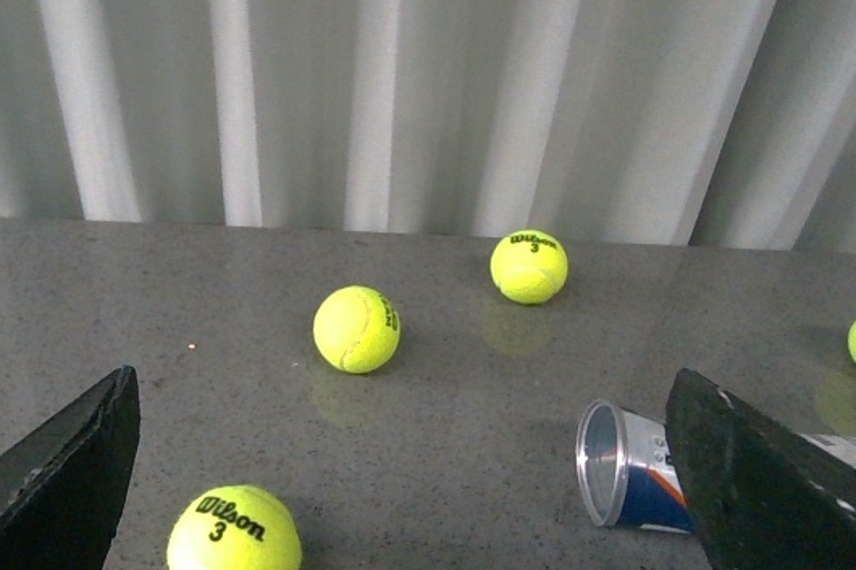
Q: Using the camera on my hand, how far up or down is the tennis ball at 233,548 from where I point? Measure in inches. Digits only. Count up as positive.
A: -8.1
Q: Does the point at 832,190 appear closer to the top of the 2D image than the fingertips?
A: Yes
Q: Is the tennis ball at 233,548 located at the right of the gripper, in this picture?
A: No
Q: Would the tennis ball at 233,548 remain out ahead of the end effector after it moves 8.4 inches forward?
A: No
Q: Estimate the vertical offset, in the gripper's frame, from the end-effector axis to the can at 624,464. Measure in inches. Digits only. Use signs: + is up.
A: -8.3
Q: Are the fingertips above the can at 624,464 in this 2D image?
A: Yes
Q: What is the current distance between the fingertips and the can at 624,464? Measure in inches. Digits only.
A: 12.4
